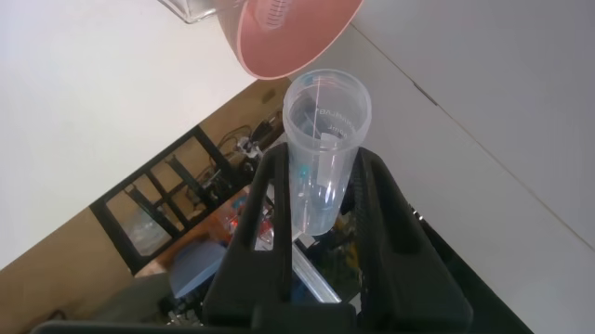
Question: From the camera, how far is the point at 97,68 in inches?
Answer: 9.2

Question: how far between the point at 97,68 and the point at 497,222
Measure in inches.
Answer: 22.0

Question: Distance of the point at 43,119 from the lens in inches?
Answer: 9.3

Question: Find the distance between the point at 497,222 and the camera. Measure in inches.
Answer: 18.7

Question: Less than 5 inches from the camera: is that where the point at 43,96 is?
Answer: no

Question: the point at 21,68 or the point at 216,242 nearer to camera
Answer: point at 21,68

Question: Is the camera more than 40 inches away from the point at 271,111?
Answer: yes

